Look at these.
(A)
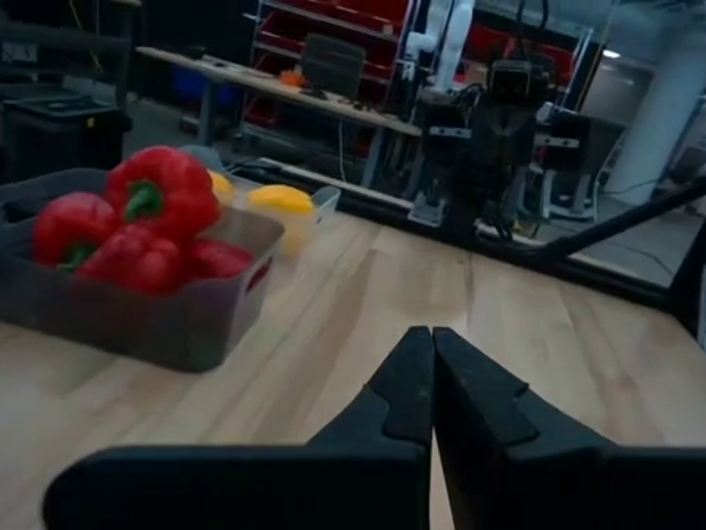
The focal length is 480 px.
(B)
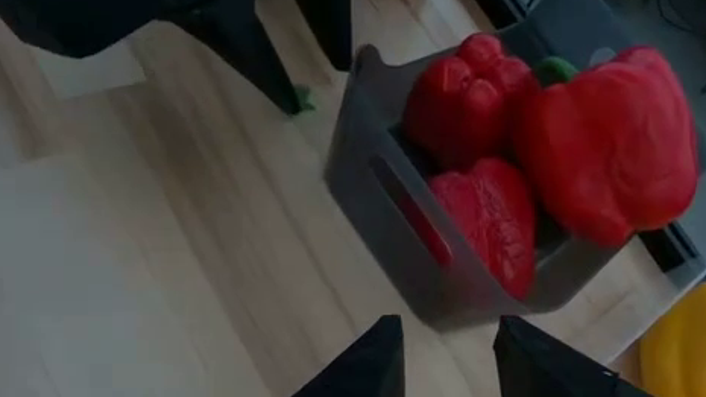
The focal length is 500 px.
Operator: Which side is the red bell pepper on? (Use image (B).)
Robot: right
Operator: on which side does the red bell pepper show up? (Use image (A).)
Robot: left
